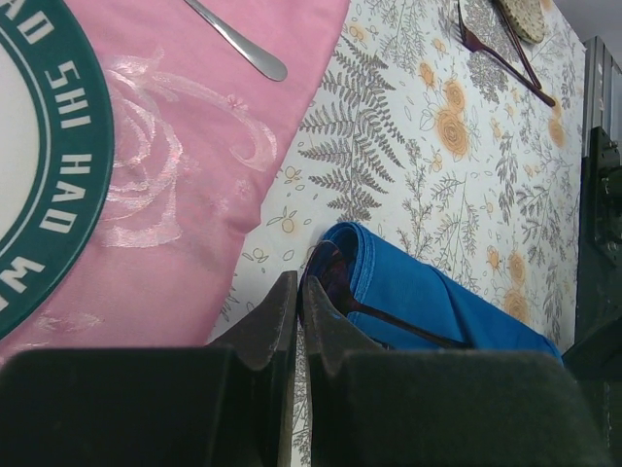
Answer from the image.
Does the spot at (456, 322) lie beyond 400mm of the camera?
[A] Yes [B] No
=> B
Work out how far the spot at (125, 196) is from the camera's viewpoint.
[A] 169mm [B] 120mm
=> A
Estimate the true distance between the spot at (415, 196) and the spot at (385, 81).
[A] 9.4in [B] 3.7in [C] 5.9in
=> B
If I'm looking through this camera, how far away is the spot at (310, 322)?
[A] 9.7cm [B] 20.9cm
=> A
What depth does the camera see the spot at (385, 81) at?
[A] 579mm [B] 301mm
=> B
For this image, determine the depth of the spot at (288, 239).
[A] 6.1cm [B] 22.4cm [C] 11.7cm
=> B
